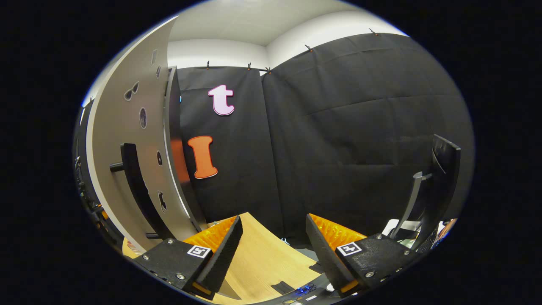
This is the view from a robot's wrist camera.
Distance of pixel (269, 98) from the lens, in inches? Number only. 39.5
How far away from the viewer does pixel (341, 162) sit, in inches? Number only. 24.5
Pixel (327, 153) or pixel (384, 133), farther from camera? pixel (327, 153)
